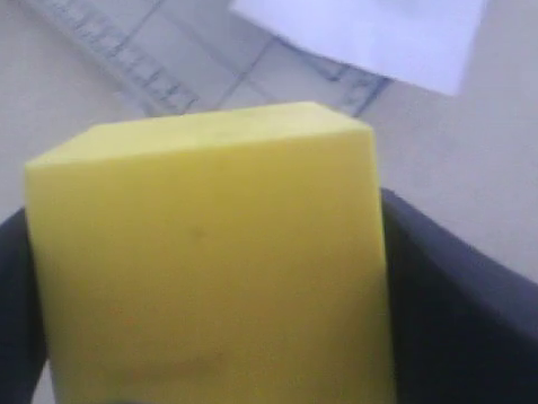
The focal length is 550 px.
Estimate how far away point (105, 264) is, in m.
0.100
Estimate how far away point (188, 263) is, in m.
0.093
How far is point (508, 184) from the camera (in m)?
0.265
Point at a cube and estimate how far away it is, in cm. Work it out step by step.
Pixel: (209, 244)
Endpoints: (39, 290), (384, 260)
Apparent size = sqrt((384 - 39)^2 + (290 - 260)^2) = 346 px
Real size: about 6.3 cm
Distance = focal length * real size / apparent size = 550 * 6.3 / 346 = 10.0 cm
